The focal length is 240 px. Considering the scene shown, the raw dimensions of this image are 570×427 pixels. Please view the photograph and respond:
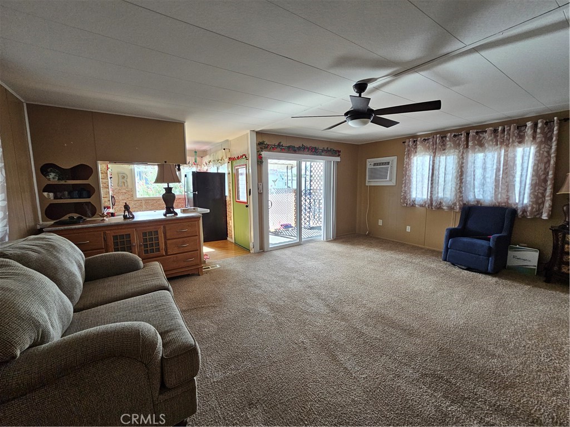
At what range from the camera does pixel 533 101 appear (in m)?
2.70

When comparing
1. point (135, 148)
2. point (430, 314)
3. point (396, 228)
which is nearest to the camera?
point (430, 314)

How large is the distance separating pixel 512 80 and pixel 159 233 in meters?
3.99

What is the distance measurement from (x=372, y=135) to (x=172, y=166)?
3620mm

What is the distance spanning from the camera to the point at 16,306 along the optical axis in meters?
0.95

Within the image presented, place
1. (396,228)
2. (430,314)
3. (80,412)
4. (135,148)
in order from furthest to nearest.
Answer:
(396,228) → (135,148) → (430,314) → (80,412)

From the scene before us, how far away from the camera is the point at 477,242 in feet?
10.5

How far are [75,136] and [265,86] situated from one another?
234cm

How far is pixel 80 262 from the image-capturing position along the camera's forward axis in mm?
1843

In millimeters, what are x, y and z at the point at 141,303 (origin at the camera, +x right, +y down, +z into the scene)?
(-919, 577, 1522)

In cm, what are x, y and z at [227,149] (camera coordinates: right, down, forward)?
(-122, -136, 505)

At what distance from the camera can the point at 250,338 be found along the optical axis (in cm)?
191

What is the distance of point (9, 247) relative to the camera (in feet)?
4.82

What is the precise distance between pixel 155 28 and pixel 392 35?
141 centimetres

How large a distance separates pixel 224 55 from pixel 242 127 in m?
2.24

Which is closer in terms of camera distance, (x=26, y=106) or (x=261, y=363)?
(x=261, y=363)

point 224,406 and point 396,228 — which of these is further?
point 396,228

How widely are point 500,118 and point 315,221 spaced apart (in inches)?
135

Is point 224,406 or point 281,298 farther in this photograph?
point 281,298

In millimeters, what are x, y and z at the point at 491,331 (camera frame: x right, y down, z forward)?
(1727, 983, 1991)

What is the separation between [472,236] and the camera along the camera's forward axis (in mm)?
3578

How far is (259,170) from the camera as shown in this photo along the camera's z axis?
4.27 meters

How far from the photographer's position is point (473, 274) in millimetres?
3176
